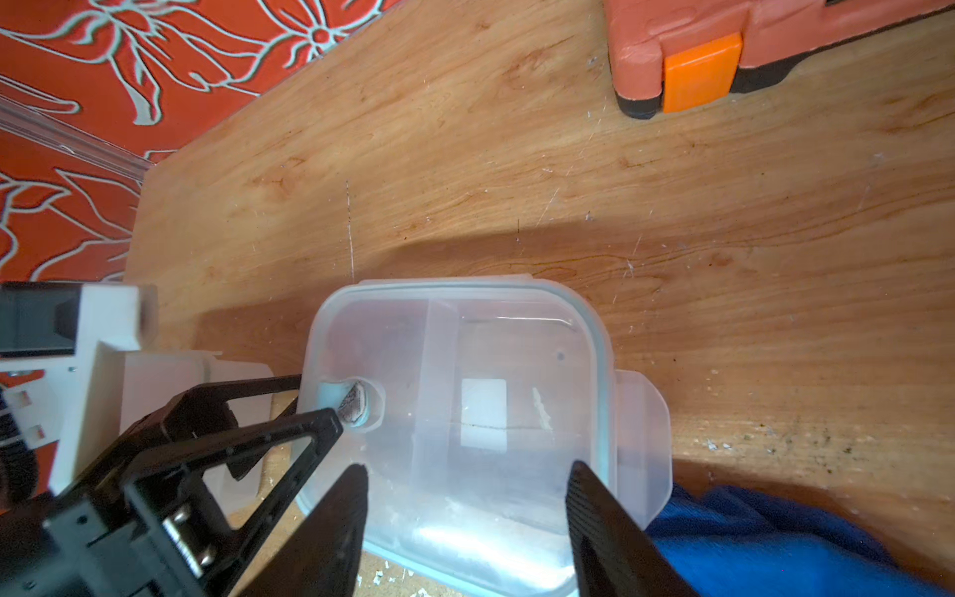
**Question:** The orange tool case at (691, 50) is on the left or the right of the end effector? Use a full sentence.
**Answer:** To grasp the orange tool case at (691, 50), the jaws have to slide right.

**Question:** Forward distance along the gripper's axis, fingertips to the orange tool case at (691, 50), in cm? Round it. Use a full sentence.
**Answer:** To be level with the orange tool case at (691, 50), the gripper must still advance 16 centimetres.

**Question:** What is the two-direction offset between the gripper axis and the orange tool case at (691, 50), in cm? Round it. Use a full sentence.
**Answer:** In the gripper's frame, pointing the fingers straight at the orange tool case at (691, 50) calls for a shift of 12 centimetres to the right and 12 centimetres up.

